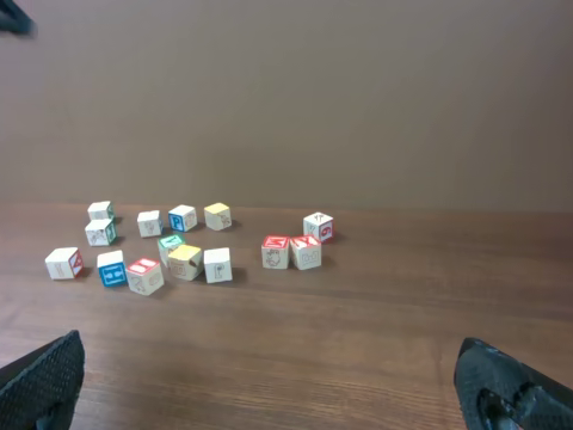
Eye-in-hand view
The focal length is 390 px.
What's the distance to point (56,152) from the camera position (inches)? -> Around 26.9 in
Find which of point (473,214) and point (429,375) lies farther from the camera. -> Point (473,214)
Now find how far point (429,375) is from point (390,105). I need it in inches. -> Around 14.7 in
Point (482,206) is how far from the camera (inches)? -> Around 23.6 in
